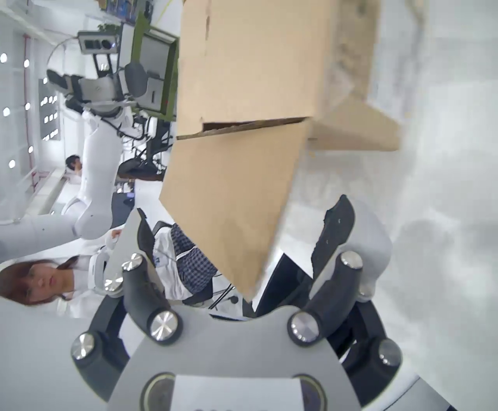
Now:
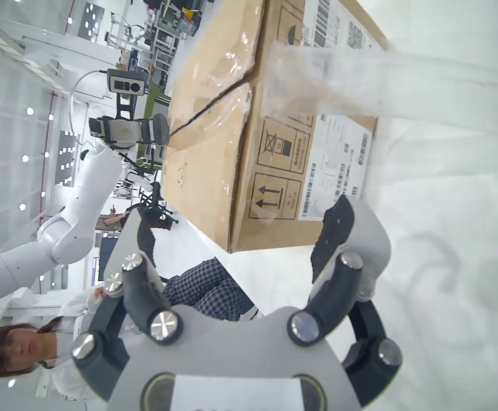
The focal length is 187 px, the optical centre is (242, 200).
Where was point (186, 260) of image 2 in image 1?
hidden
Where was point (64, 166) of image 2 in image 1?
[47, 119]
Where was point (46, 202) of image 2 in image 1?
[36, 158]
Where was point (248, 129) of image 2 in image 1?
moved
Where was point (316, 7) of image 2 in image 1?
out of view
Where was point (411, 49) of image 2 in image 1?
out of view
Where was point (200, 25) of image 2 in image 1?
out of view
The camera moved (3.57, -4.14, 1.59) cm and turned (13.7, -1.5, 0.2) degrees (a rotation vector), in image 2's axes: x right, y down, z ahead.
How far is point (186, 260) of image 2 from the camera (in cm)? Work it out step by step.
In image 1: hidden, so can't triangulate
Estimated depth ≈ 240.7 cm
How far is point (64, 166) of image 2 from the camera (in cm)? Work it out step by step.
In image 1: (47, 119)
Lens distortion: too large to triangulate
Estimated depth ≈ 522.0 cm
